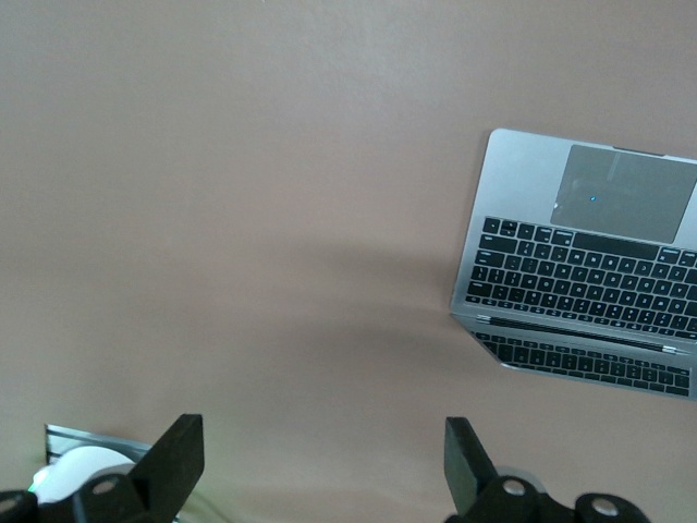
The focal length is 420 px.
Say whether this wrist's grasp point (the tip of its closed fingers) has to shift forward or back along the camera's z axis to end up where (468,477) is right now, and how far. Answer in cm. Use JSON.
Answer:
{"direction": "back", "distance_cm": 4.7}

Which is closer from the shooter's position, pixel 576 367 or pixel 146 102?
pixel 576 367

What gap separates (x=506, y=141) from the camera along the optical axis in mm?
434

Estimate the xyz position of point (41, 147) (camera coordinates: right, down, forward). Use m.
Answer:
(-0.351, -0.134, 0.473)

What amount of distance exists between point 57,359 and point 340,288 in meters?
0.391

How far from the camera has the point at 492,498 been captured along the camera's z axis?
10.1cm

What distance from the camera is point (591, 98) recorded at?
0.423 m

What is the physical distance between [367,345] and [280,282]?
13.0 cm

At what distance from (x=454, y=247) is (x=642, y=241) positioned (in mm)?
201

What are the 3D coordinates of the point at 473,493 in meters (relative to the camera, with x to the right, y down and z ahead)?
(0.033, 0.062, 0.115)

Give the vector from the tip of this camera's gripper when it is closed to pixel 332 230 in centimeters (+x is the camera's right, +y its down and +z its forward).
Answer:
(-1.1, -10.3, 31.4)

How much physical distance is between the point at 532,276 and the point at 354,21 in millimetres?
328

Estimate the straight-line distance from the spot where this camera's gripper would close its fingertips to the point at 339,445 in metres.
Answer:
0.432

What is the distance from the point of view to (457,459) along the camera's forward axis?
0.426ft

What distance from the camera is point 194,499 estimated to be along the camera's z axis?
602 millimetres

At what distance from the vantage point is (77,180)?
48.1cm

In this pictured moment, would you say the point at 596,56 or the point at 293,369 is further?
the point at 293,369

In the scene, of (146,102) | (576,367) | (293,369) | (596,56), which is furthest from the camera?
(293,369)

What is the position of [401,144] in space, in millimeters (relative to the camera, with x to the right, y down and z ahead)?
(52, -129, 447)

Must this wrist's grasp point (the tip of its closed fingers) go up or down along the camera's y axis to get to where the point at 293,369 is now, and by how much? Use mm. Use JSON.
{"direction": "down", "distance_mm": 68}

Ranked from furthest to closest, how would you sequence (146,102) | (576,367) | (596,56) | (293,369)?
1. (293,369)
2. (146,102)
3. (596,56)
4. (576,367)

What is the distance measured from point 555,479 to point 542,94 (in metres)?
0.480

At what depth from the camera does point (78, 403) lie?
569 mm

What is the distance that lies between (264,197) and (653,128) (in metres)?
0.414

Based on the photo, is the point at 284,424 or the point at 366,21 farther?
the point at 284,424

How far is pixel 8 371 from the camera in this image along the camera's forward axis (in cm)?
56.2

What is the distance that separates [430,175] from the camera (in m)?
0.454
